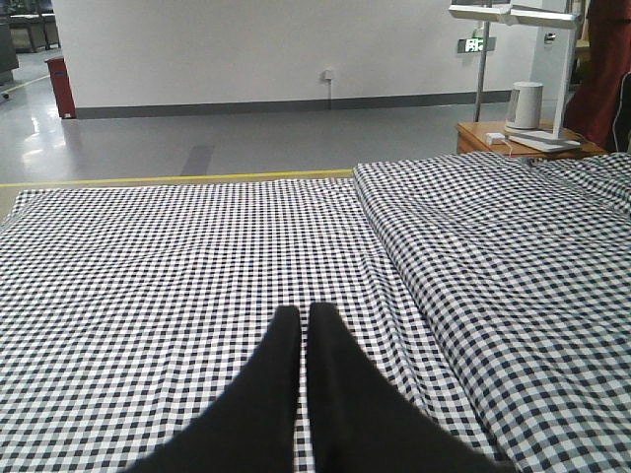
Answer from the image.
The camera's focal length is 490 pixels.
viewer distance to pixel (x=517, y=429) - 57 cm
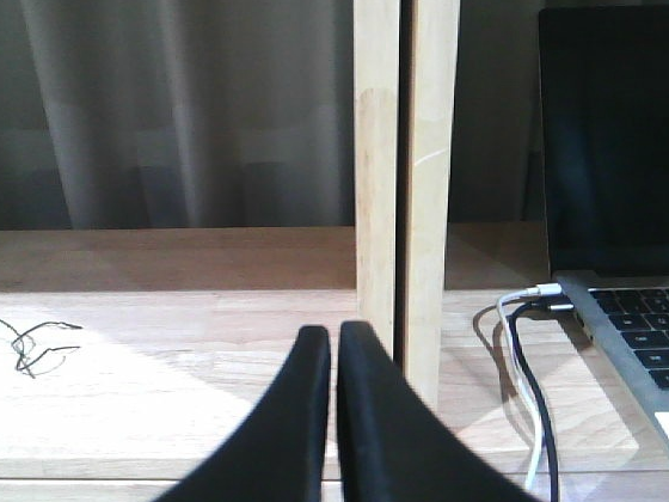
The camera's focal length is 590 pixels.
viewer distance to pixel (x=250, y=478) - 7 cm
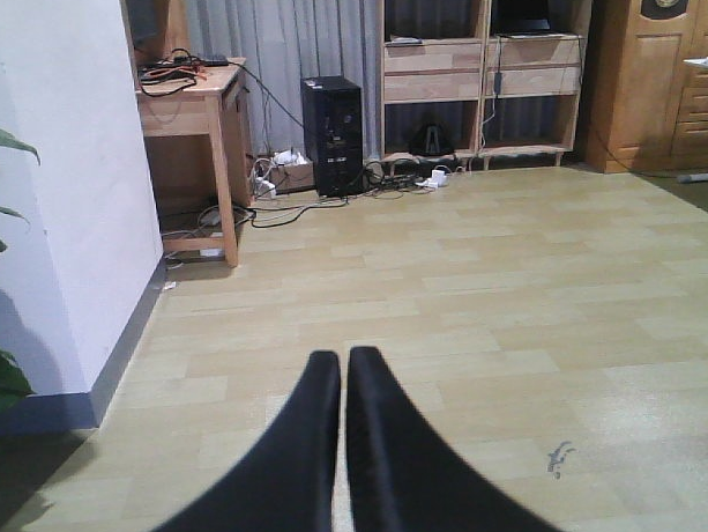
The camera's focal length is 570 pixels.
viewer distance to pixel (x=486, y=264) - 232 cm
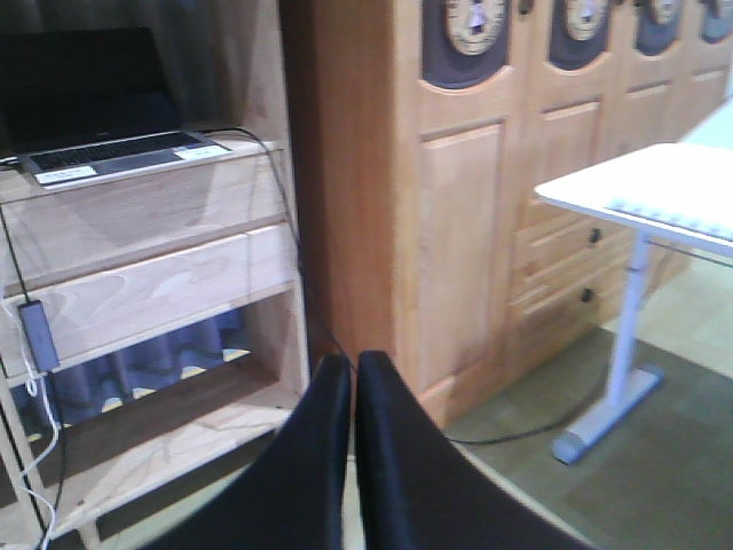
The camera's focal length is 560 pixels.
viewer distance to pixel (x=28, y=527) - 108 cm
